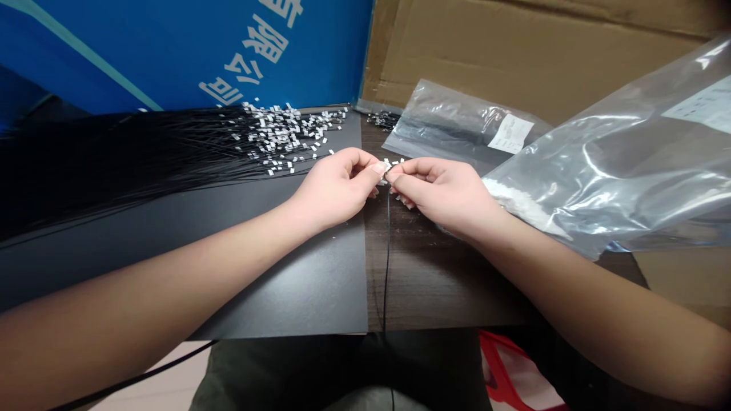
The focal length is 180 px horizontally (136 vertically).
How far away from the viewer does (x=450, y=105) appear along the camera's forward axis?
0.283 m

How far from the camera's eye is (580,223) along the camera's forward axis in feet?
0.760

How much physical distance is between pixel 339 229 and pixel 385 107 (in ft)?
1.008

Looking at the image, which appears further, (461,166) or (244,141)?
(244,141)

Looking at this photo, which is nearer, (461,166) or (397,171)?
(461,166)

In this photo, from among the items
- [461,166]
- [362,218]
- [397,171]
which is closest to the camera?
[461,166]

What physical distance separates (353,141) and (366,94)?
0.108 metres

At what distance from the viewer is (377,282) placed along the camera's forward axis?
20.2 centimetres

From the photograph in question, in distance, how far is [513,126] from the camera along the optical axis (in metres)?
0.287

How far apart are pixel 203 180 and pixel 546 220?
1.550 ft

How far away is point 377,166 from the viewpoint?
0.670 feet

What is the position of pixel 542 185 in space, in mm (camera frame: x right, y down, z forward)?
(276, -41, 272)

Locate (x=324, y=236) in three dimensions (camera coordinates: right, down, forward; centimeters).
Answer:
(-4.1, 4.8, 21.9)

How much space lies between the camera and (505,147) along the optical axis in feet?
0.942

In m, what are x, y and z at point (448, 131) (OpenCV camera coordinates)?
(0.149, -0.164, 0.298)

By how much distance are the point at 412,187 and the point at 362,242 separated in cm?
10.7

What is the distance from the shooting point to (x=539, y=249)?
0.152m

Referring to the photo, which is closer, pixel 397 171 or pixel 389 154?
pixel 397 171

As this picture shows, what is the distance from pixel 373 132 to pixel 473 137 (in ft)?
0.546

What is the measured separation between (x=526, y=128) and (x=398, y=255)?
1.099ft

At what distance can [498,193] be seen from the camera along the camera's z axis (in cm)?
25.8

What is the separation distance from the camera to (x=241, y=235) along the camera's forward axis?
5.74 inches

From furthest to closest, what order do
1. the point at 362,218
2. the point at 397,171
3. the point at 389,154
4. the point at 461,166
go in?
the point at 389,154, the point at 362,218, the point at 397,171, the point at 461,166
